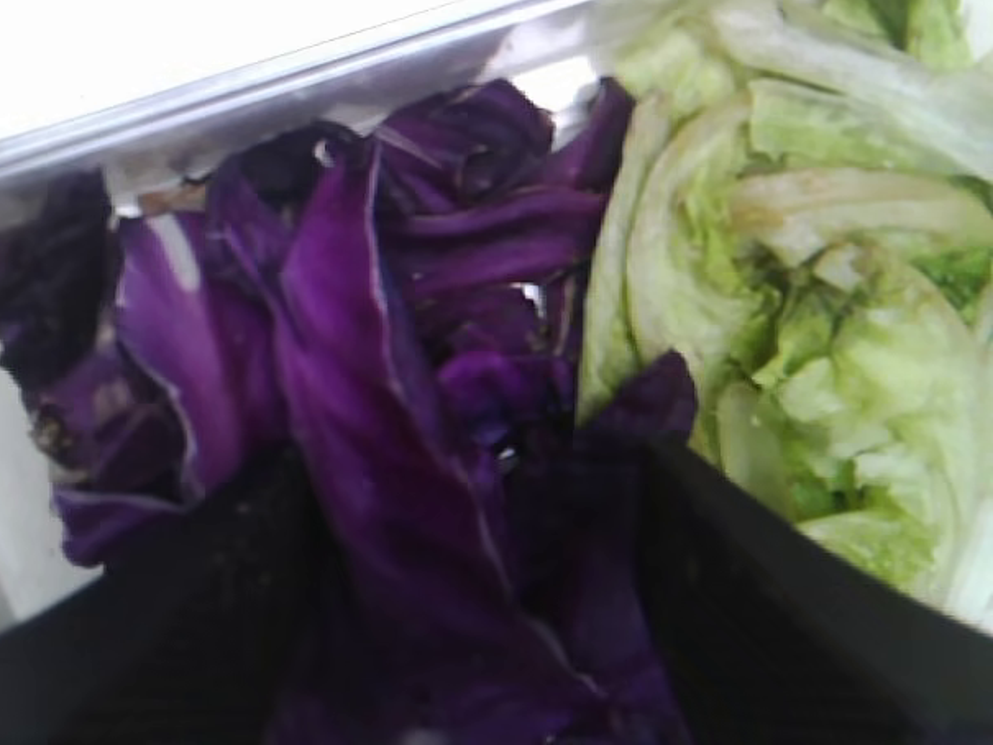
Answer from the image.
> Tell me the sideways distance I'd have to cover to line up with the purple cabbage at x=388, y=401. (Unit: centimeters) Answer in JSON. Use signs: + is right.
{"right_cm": -1.2}
